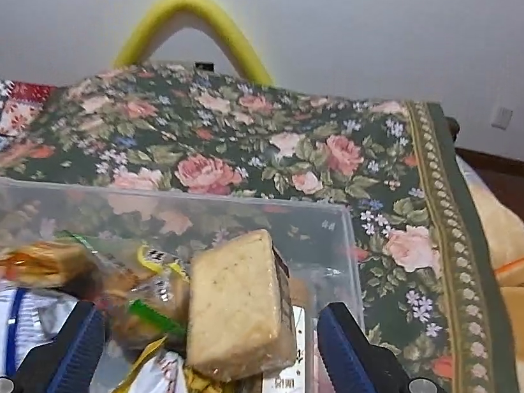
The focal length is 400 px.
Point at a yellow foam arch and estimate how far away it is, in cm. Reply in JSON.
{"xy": [188, 4], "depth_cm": 116.9}
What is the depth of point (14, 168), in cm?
39.0
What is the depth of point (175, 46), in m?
1.30
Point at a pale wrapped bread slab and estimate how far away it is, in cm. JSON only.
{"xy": [236, 307], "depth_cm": 20.6}
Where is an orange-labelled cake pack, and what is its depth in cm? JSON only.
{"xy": [48, 263], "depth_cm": 21.9}
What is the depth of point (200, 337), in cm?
20.8
